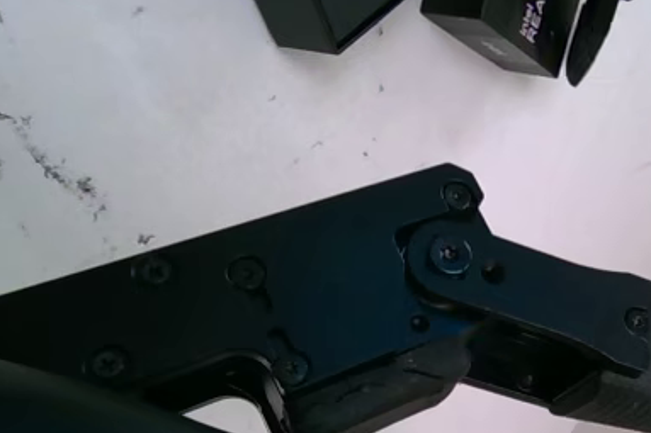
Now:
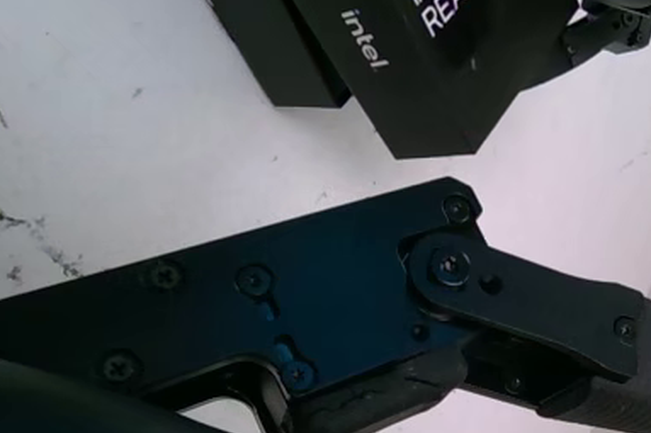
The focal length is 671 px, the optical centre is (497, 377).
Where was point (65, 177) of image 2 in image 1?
[56, 81]
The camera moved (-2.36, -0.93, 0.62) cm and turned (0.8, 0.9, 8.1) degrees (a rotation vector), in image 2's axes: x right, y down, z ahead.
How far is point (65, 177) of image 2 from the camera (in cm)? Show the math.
Same point in image 1: (56, 81)
Lens distortion: too large to triangulate
Depth ~ 21.6 cm
